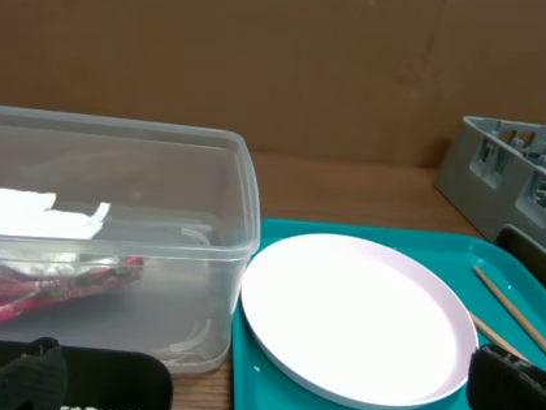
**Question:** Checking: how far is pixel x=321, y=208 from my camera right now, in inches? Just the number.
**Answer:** 20.0

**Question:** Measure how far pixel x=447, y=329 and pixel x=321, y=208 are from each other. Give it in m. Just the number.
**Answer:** 0.212

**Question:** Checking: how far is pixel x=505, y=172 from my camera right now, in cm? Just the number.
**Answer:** 49.4

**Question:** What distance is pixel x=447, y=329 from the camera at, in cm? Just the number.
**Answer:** 33.8

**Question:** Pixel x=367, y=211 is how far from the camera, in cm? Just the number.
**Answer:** 52.0

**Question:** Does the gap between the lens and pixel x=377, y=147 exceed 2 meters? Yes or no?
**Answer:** No.

